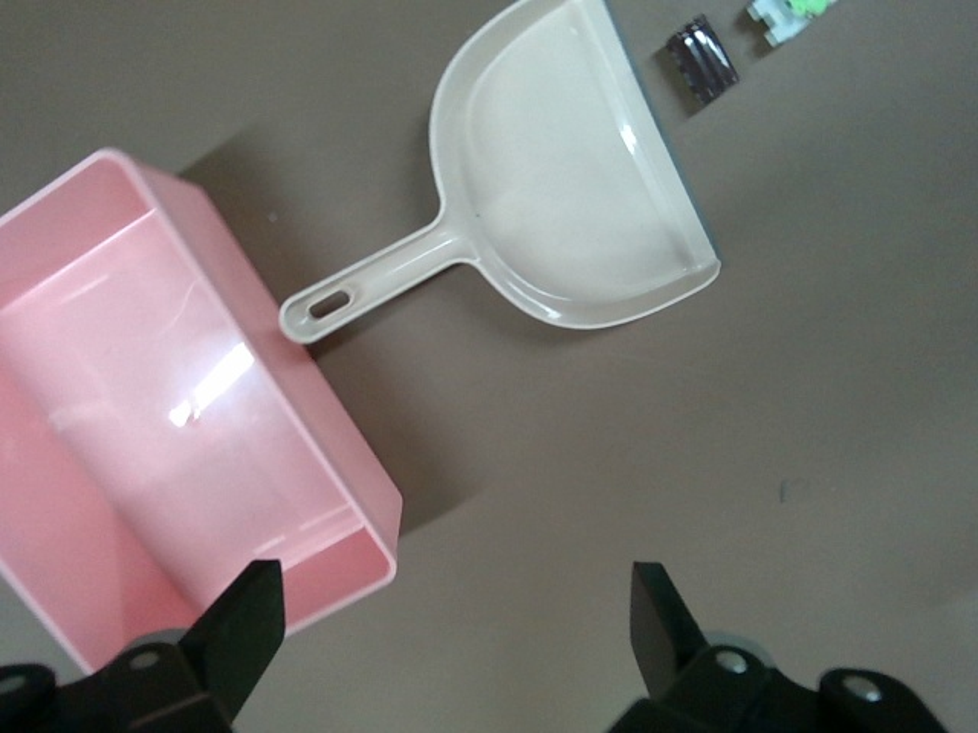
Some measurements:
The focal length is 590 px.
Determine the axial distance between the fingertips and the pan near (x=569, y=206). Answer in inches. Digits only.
11.7

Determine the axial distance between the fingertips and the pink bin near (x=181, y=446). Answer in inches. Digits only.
12.6

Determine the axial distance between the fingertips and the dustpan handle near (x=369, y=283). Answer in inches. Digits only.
11.0

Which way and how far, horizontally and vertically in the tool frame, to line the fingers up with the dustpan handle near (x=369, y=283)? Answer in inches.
left: 3.2, up: 4.1

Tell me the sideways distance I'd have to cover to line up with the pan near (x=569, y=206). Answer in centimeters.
right: 6.7

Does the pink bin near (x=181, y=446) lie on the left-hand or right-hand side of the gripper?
left

